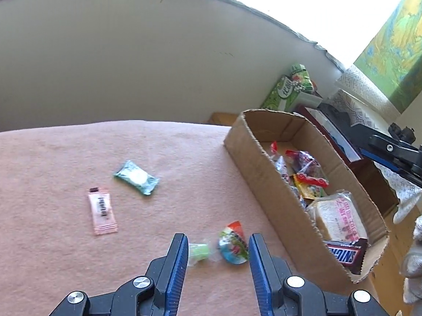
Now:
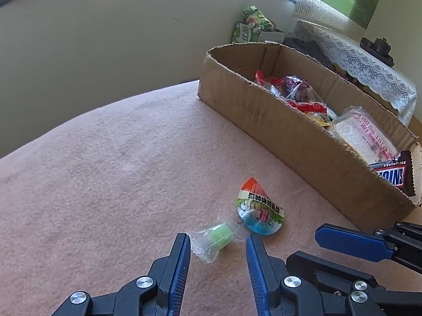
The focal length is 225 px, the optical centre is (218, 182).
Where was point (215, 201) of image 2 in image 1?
[206, 227]
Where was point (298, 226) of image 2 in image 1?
hidden
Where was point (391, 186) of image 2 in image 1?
[337, 262]
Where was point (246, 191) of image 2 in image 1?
[230, 229]
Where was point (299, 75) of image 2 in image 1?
[312, 152]
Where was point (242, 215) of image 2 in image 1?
[221, 244]
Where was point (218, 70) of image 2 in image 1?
[244, 131]
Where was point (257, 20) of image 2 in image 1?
[301, 79]
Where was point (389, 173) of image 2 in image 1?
[342, 252]
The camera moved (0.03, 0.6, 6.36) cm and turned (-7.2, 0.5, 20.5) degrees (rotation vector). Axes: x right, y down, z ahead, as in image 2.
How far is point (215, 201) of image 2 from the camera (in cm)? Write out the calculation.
In image 1: (206, 227)
Lens distortion: small
Without the rotation = (206, 227) rotated by (7.2, -0.5, -20.5) degrees = (216, 200)
Shift in x = 216 - 215 = 1 px, too small to triangulate
Depth by eye ≈ 17.3 cm
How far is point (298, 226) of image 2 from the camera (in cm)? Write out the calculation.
In image 1: hidden, so can't triangulate
Depth by eye ≈ 17.3 cm
